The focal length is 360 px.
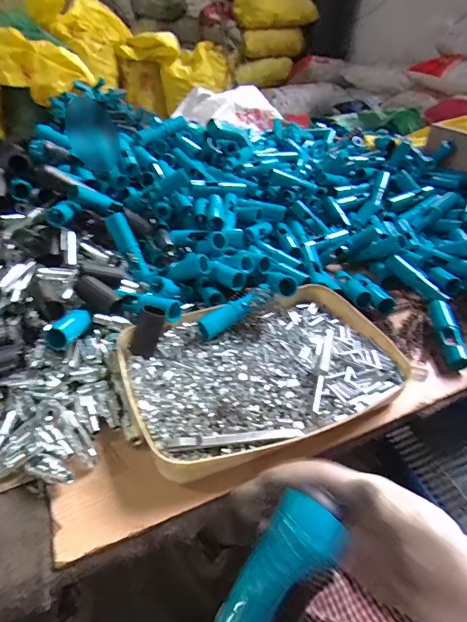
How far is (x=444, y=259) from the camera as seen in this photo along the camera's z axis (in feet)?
2.202

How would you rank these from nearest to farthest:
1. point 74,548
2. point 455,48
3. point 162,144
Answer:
point 74,548
point 162,144
point 455,48

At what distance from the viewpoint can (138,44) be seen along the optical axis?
91.85 inches

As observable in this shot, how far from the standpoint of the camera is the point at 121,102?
7.193ft

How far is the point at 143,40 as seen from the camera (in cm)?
232.5

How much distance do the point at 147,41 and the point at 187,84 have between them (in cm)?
33.7

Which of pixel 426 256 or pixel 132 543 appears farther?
pixel 426 256

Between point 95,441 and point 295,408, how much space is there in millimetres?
221

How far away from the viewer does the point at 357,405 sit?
1.330 ft

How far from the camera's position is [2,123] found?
229.7 cm

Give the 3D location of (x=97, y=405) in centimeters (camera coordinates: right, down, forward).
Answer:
(-15.9, 11.0, 42.1)

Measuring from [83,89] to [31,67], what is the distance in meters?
0.298

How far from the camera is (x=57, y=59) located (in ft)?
6.819

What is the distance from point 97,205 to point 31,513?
0.469 m

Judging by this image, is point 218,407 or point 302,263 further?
point 302,263

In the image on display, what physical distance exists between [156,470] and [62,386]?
0.502 feet

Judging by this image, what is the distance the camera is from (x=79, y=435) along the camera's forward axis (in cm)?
39.1

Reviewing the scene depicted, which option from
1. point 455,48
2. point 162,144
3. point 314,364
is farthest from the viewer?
point 455,48

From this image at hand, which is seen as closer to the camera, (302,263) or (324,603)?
(324,603)

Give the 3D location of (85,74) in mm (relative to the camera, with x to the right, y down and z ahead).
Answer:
(-871, -1399, 2128)

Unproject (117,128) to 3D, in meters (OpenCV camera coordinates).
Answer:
(-0.643, -1.014, 2.003)

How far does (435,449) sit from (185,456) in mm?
527

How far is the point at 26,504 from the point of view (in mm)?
346
